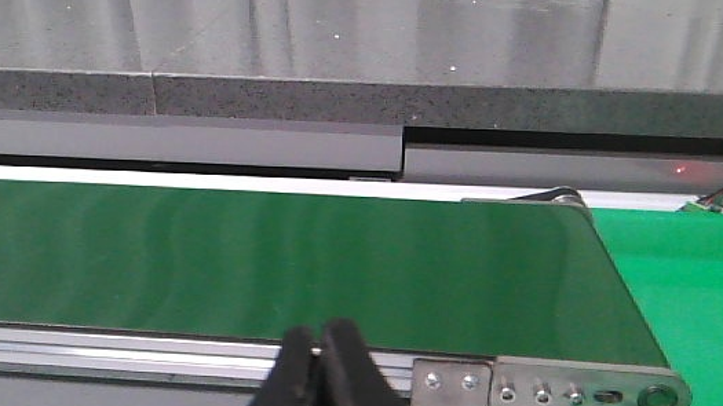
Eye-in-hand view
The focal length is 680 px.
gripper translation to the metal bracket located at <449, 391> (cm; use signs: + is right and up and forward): 5.7, -11.9, 15.5
